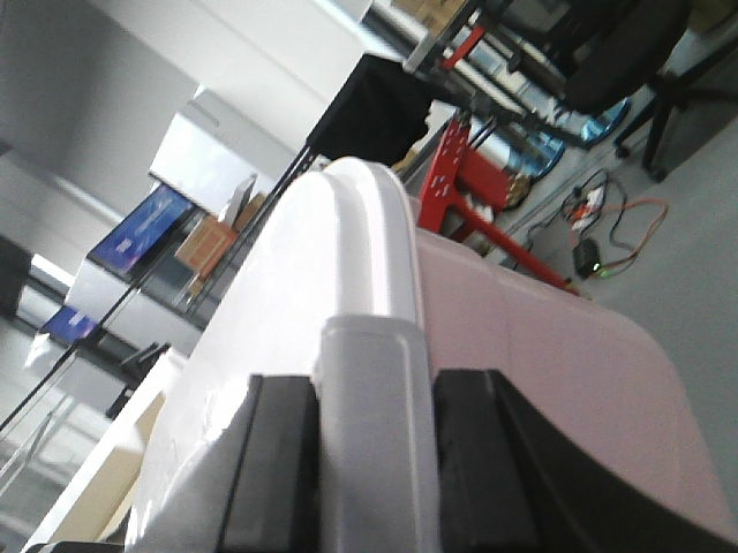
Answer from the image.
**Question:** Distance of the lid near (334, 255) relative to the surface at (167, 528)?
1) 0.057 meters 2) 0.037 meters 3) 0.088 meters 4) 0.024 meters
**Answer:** 3

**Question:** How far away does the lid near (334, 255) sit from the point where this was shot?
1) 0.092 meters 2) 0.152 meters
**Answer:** 2

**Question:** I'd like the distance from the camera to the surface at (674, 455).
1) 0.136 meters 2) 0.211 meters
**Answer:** 2

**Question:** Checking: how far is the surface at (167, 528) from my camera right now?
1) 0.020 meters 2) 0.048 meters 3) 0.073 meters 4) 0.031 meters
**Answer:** 3

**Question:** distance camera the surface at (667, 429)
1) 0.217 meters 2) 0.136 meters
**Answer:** 1

